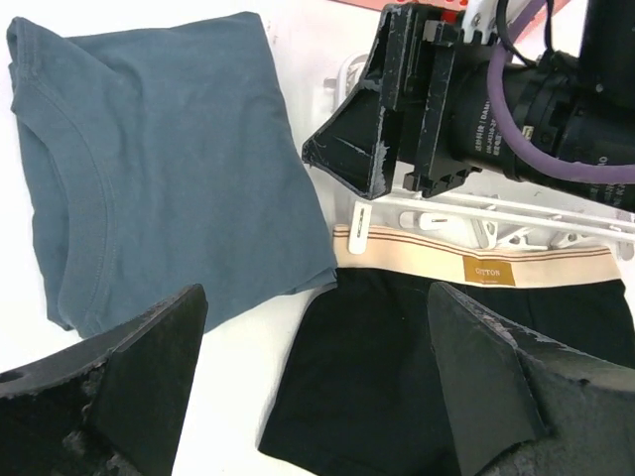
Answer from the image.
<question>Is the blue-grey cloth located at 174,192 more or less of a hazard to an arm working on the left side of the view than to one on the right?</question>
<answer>more</answer>
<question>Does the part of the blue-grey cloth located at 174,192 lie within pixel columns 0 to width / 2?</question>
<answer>yes</answer>
